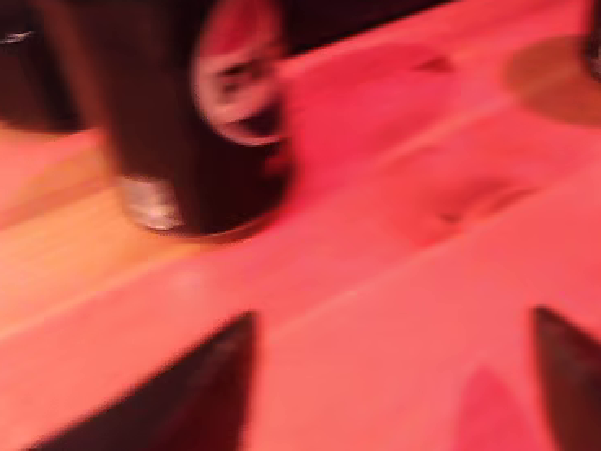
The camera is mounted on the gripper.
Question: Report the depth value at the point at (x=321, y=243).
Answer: 25.4 centimeters

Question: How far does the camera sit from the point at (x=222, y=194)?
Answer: 24.1 centimeters

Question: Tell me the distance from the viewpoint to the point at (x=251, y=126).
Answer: 22.9 centimeters

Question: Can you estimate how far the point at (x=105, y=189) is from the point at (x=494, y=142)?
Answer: 15.0 centimeters

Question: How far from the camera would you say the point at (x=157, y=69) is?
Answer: 20.5 centimeters

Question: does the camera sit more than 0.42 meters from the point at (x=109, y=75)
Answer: No

